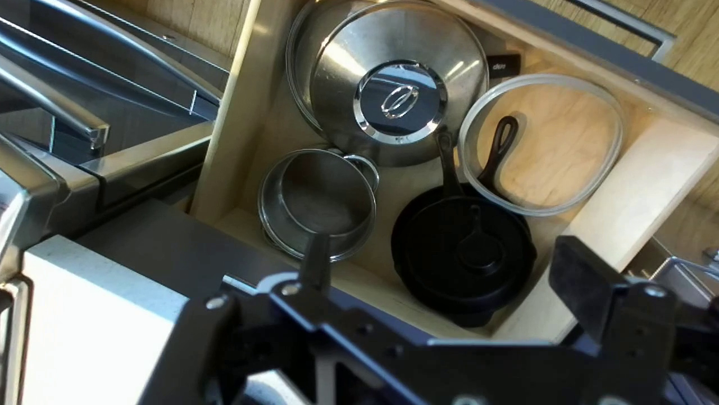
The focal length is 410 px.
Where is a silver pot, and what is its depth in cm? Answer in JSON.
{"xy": [317, 203], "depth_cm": 82.7}
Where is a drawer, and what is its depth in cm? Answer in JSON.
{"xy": [646, 192], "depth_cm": 59.5}
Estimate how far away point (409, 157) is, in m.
0.713
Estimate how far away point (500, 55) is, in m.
0.622
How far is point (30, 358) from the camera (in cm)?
46.7
